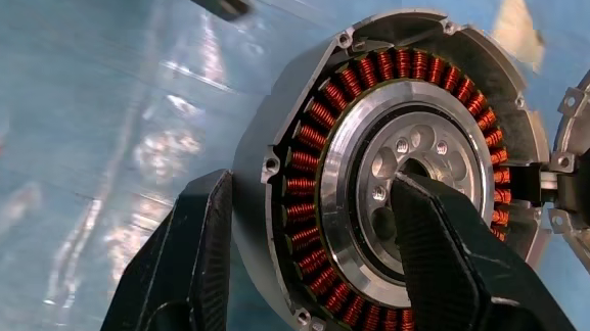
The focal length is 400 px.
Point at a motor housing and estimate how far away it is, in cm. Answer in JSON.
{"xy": [298, 119], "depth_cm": 10.0}
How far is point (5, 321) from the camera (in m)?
0.108
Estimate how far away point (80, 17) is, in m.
0.121
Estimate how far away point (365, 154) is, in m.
0.101
